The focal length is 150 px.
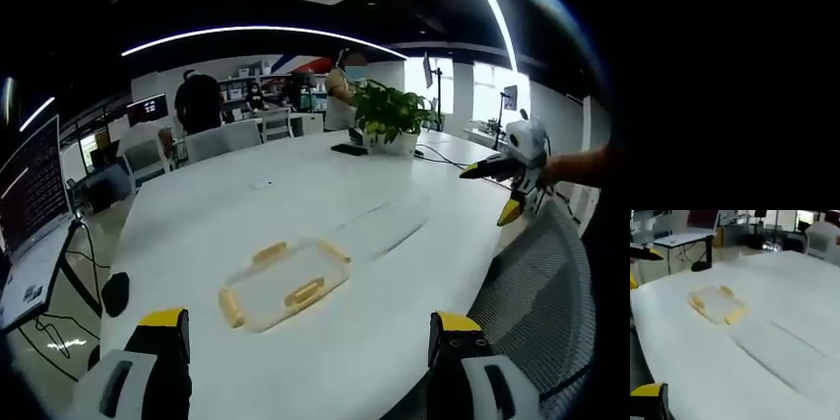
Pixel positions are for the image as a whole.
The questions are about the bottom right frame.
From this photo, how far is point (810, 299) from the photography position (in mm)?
456

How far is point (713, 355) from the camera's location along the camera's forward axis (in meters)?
0.282

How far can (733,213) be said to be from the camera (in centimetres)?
497.3

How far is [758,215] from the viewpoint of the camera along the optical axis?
414.2cm

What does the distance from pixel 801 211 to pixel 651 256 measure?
19.799ft

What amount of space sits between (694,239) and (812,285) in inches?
22.56

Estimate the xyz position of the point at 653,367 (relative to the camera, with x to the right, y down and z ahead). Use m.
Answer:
(-0.158, 0.097, 0.253)

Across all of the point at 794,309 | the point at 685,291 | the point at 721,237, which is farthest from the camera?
the point at 721,237

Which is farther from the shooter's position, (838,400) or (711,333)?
(711,333)

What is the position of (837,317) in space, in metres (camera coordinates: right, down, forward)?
(0.293, 0.005, 0.374)

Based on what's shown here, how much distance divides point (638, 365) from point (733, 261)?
0.696 m

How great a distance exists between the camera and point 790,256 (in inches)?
37.87

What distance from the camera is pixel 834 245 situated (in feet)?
2.997

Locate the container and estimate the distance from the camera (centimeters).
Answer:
(718, 303), 42.3 centimeters

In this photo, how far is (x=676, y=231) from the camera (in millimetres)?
4922

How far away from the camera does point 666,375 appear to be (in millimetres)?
239

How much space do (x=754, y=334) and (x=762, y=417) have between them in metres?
0.180

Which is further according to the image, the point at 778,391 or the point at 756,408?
the point at 778,391
